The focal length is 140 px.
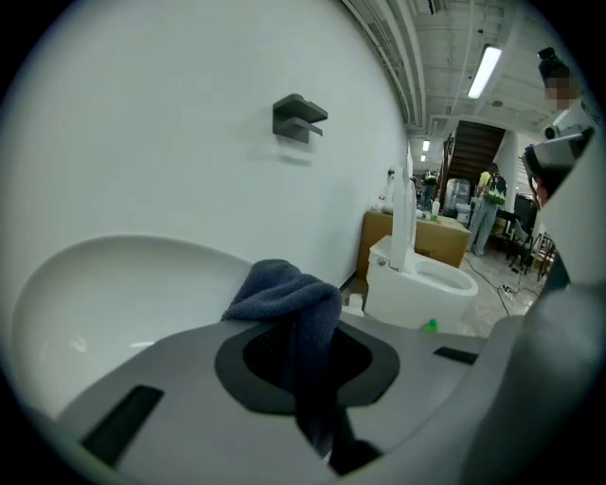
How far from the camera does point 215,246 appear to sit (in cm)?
33.1

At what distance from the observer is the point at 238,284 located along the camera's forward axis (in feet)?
1.326

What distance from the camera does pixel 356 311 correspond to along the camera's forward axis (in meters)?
0.893

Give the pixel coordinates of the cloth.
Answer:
[285,298]

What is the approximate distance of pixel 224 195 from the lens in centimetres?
32.1

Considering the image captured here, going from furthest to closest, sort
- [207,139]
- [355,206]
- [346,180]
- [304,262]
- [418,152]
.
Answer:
[418,152], [355,206], [346,180], [304,262], [207,139]

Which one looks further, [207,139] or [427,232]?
[427,232]

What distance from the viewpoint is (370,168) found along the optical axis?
104.4cm

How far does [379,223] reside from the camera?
1054 millimetres

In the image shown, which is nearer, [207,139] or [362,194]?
[207,139]

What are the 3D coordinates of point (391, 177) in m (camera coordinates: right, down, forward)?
(1.143, -0.794, 1.579)

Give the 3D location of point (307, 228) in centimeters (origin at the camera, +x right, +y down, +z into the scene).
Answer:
(2.0, -4.5, 59.8)

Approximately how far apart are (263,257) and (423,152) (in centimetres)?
594.7

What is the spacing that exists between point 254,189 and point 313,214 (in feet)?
0.979

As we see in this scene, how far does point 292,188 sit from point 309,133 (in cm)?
23.4

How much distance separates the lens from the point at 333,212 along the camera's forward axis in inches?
29.04

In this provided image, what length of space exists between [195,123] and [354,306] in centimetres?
118.7

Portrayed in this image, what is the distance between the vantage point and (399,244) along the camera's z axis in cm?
64.4
